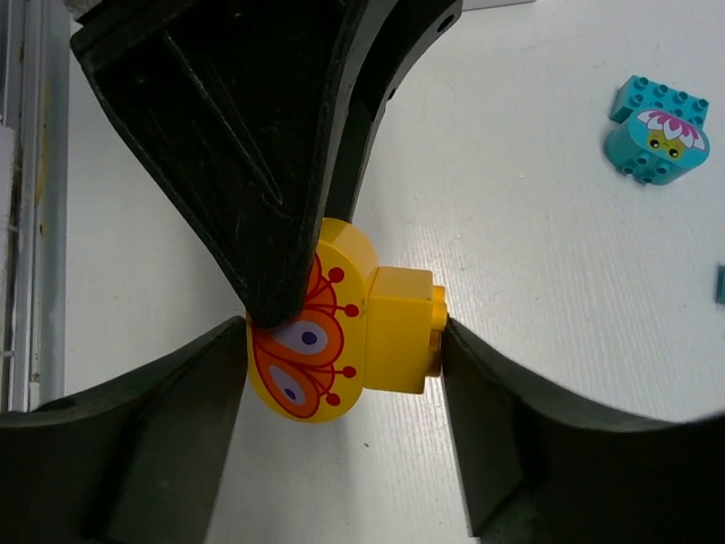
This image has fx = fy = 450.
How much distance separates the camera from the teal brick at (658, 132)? The teal brick at (658, 132) sits about 326 millimetres away.
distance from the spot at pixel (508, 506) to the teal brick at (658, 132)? The distance is about 336 millimetres.
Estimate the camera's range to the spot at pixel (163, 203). Approximately 337 millimetres.
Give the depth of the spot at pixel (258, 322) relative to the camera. It's roughly 129 millimetres from the lens.
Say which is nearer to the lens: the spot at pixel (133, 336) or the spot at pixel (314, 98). That would be the spot at pixel (314, 98).
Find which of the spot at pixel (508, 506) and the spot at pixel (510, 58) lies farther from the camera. Looks like the spot at pixel (510, 58).
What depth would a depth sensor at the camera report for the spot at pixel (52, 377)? Looks like 319 millimetres.
